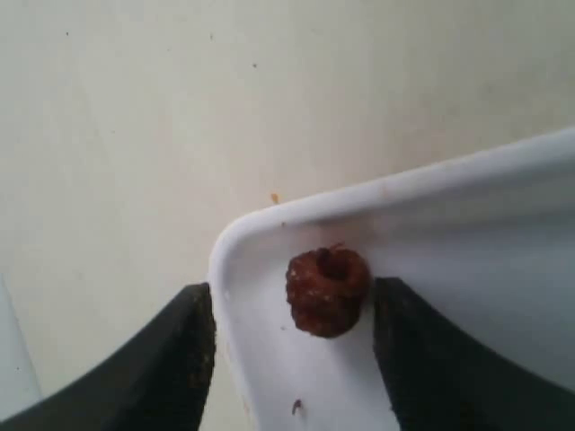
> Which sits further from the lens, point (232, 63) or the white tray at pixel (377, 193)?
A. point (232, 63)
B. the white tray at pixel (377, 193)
A
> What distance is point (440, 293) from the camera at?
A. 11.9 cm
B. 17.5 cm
A
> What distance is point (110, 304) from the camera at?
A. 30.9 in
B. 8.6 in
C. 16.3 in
B
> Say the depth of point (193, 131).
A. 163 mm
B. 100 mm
A
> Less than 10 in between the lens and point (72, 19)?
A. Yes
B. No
A
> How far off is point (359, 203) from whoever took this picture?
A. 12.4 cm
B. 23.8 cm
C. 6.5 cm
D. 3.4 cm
A
